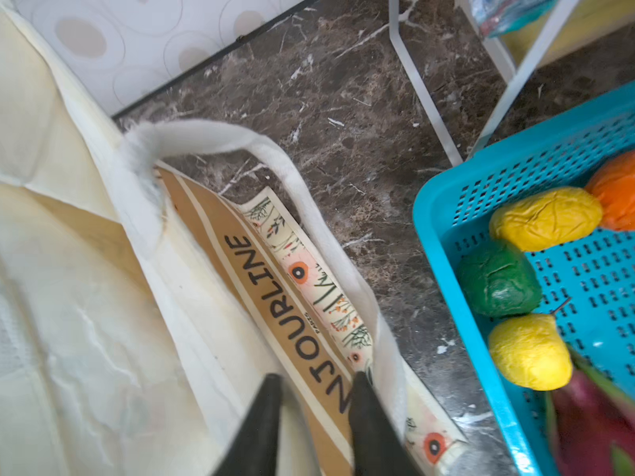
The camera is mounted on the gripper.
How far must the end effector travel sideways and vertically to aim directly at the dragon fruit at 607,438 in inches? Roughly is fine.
right 9 in; down 5 in
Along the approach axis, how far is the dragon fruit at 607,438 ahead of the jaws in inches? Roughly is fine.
2 in
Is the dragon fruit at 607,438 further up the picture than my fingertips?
no
